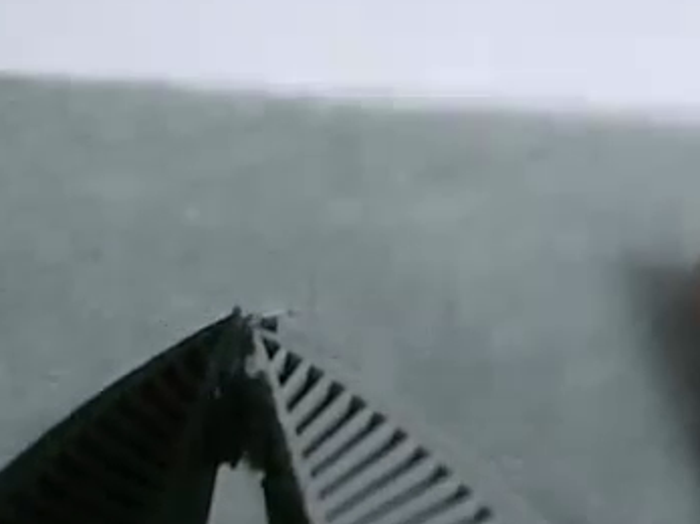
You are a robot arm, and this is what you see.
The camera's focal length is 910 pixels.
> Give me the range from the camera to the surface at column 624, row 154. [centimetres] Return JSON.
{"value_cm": 47.2}
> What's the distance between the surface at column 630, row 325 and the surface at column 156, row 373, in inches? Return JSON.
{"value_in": 10.6}
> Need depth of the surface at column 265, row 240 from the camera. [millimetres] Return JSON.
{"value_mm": 351}
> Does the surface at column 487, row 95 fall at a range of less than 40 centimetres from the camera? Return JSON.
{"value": false}
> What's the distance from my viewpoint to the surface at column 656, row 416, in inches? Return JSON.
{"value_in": 12.3}
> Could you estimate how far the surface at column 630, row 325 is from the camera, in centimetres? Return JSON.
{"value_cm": 35.2}
